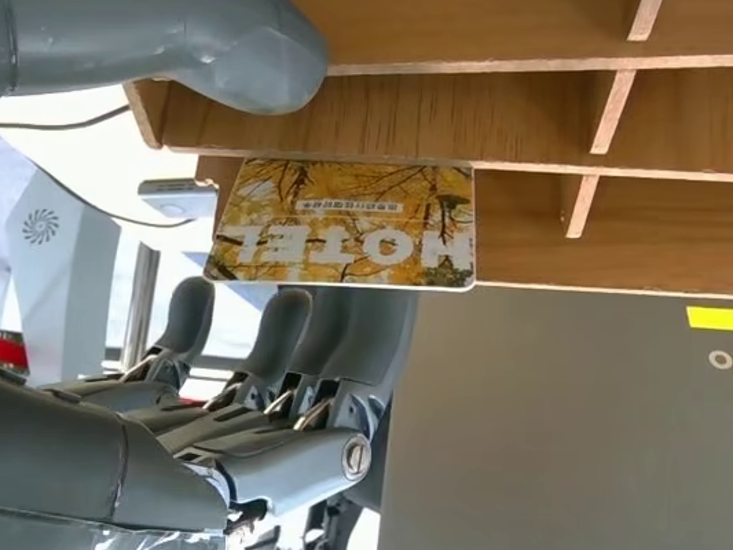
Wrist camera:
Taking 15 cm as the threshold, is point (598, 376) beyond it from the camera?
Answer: Yes
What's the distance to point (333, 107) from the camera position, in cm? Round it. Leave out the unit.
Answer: 15
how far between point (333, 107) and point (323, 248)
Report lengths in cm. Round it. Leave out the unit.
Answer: 4
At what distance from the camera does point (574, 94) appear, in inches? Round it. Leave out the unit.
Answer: 6
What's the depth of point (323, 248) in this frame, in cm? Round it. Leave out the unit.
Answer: 13
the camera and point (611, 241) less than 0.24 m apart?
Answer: Yes
